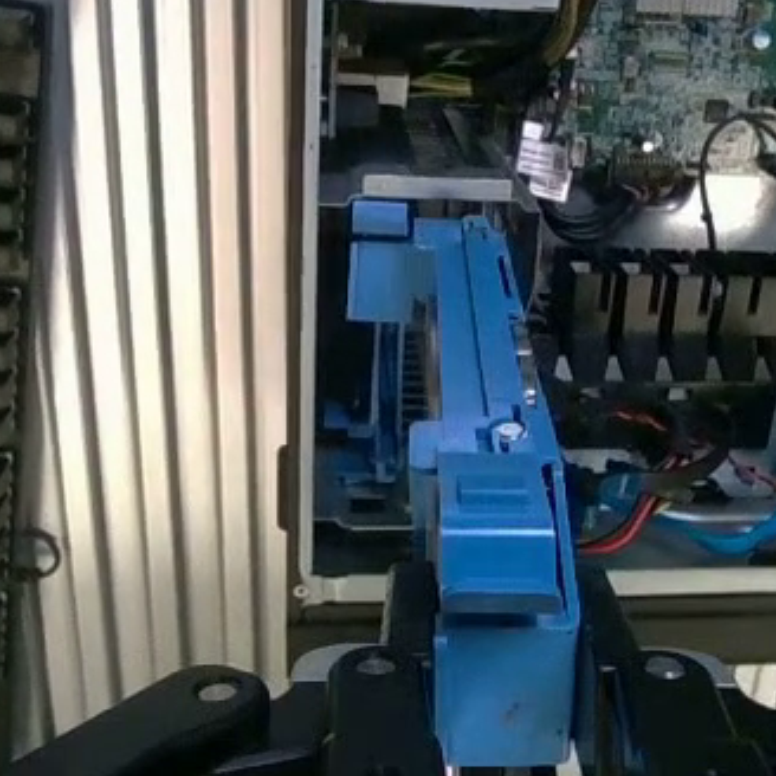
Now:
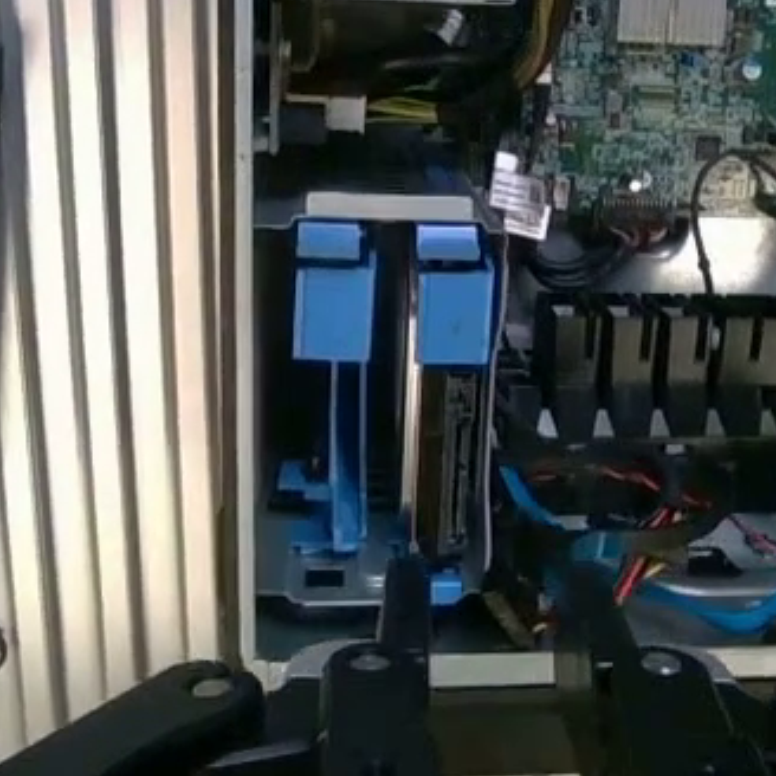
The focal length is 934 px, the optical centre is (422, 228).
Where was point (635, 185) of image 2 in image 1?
[647, 146]
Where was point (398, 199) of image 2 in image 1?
[444, 182]
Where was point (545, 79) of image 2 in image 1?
[572, 54]
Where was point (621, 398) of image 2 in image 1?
[630, 346]
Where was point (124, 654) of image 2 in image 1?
[166, 562]
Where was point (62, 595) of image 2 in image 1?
[109, 507]
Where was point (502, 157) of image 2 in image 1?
[529, 126]
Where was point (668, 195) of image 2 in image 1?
[677, 154]
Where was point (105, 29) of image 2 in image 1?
out of view
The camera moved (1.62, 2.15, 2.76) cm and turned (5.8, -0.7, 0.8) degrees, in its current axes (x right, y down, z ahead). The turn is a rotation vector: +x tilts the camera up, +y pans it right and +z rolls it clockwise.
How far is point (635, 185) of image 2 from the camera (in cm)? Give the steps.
In image 1: (647, 146)
Lens distortion: small
Without the rotation = (647, 146) rotated by (-5.8, 0.7, -0.8) degrees = (658, 237)
Shift in y = 237 - 185 = 52 px
Pixels from centre = 237 - 228 = 9 px
Depth = (focal length * move down - pixels from centre * move ahead) / shift = (934 * 2.15 - 9 * 2.76) / 52 = (2008.1 - 24.84) / 52 = 1983.26 / 52 = 38.1 cm
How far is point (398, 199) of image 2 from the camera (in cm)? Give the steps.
In image 1: (444, 182)
Lens distortion: small
Without the rotation = (444, 182) rotated by (-5.8, 0.7, -0.8) degrees = (455, 276)
Shift in y = 276 - 199 = 77 px
Pixels from centre = 276 - 228 = 48 px
Depth = (focal length * move down - pixels from centre * move ahead) / shift = (934 * 2.15 - 48 * 2.76) / 77 = (2008.1 - 132.48) / 77 = 1875.62 / 77 = 24.4 cm
